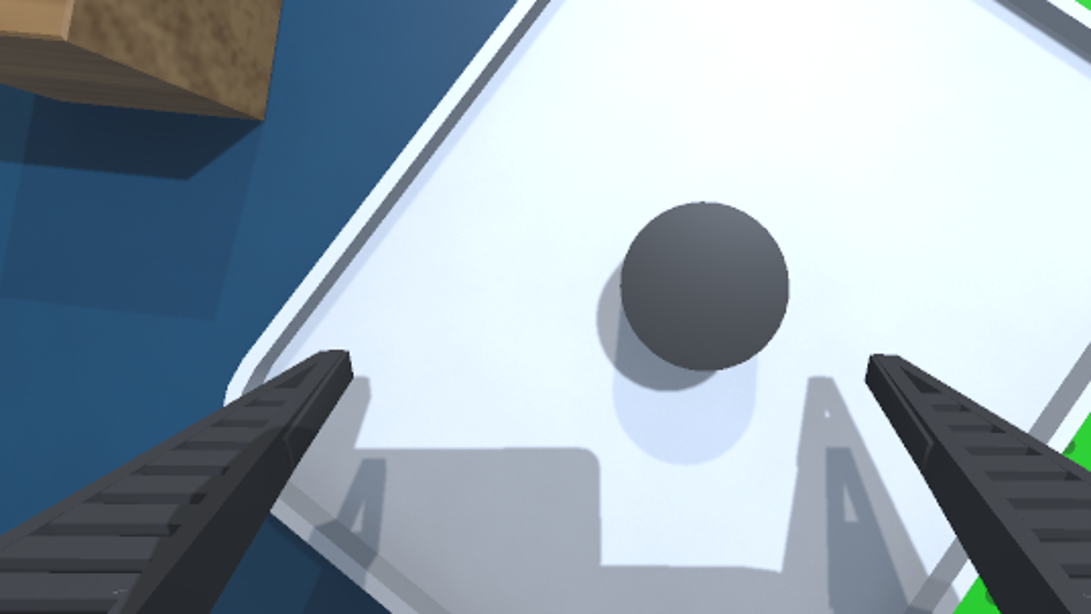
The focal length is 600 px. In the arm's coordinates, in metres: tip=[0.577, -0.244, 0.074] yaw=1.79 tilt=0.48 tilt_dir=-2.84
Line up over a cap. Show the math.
Cap: pixel (703, 285)
Where the gripper would land: (614, 348)
Offset right in the picture ≈ 0.020 m
Offset up in the picture ≈ 0.017 m
Picture right, in the arm's axes = (cos(yaw), sin(yaw)) = (cos(1.79), sin(1.79)) = (-0.217, 0.976)
Picture up, in the arm's axes = (-sin(yaw), cos(yaw)) = (-0.976, -0.217)
Move = offset right × picture right + offset up × picture up = 0.020 × (-0.217, 0.976) + 0.017 × (-0.976, -0.217) = (-0.021, 0.016) m
New position = tip + move = (0.577, -0.244) + (-0.021, 0.016) = (0.556, -0.228) m
Length of the move = √((-0.021)² + 0.016²) = 0.026 m
Lined up to begin with (within 0.02 m)? 0.026 ≥ 0.02, so no
